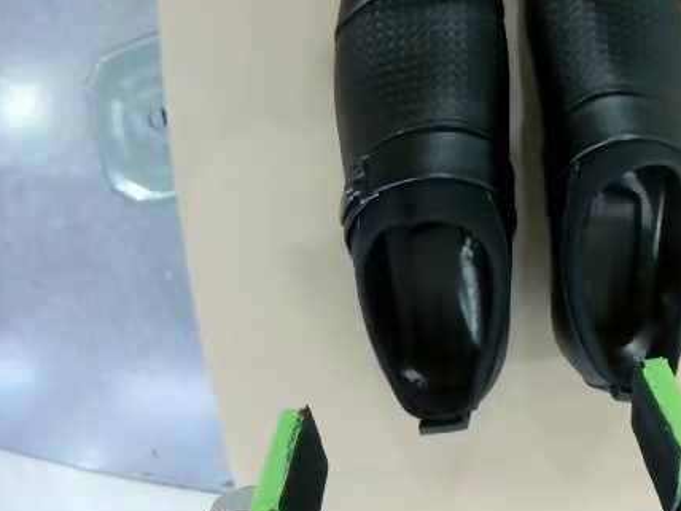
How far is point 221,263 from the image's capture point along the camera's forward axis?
0.37m

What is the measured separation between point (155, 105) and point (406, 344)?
739 millimetres

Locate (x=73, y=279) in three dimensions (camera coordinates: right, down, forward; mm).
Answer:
(-764, 68, 1537)

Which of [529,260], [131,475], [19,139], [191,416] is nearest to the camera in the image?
[529,260]

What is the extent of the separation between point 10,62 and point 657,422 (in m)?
1.69

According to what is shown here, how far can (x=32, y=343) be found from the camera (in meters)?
1.67

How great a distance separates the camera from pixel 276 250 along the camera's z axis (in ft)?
1.17

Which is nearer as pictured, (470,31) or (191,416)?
(470,31)

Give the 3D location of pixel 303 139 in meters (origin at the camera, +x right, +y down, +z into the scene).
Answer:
(-0.022, -0.067, 0.329)

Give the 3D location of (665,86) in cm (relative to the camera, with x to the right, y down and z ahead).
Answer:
(14.3, -7.5, 22.0)

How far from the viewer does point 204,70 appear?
328mm

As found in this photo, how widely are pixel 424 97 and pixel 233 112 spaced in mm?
137

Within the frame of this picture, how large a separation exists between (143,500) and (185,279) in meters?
0.87

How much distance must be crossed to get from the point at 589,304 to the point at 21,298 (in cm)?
176.9

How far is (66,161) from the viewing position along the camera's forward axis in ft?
4.64

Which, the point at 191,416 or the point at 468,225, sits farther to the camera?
the point at 191,416

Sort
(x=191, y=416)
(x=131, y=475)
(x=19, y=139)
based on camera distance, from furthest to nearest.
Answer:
(x=131, y=475) > (x=191, y=416) > (x=19, y=139)

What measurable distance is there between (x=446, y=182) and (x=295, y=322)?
17.5 cm

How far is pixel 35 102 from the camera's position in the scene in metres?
1.38

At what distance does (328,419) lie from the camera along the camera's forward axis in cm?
38.9

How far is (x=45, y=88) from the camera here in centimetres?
135.8

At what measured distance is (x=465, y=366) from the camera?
0.848 ft

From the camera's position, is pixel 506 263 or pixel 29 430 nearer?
pixel 506 263
